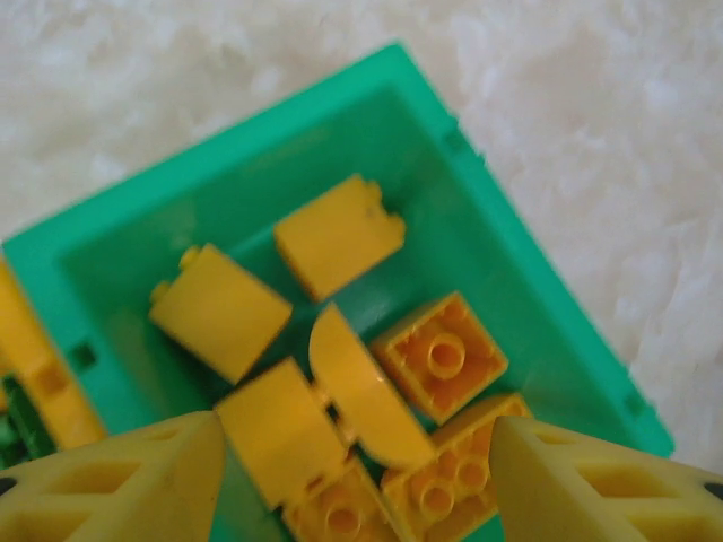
Please verify whether the lens is less than 2 in from the surface at x=501, y=489. True or false?

False

Tell me which of the surface at x=316, y=506 and the surface at x=231, y=50 is more distant from the lens.

The surface at x=231, y=50 is deeper.

So how far away from us is the surface at x=242, y=446 in this picture? Round it.

About 6 in.

Estimate the camera's range to the surface at x=377, y=364. Round it.

I'd say 7 in.

